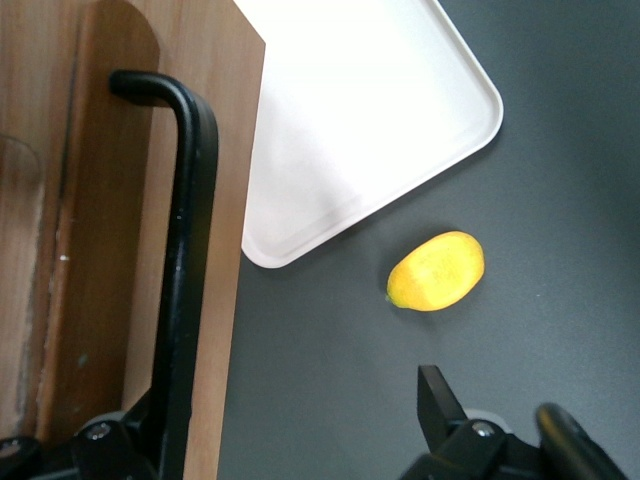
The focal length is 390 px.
Given pixel (178, 368) and pixel (496, 179), the farther one from the lens is pixel (496, 179).
Measured point to point, pixel (99, 292) and pixel (178, 368) are 3.6 cm apart.
The range from the camera to pixel (235, 95) is 18.3 cm.
Pixel (164, 331) is at a depth of 10.5 cm.
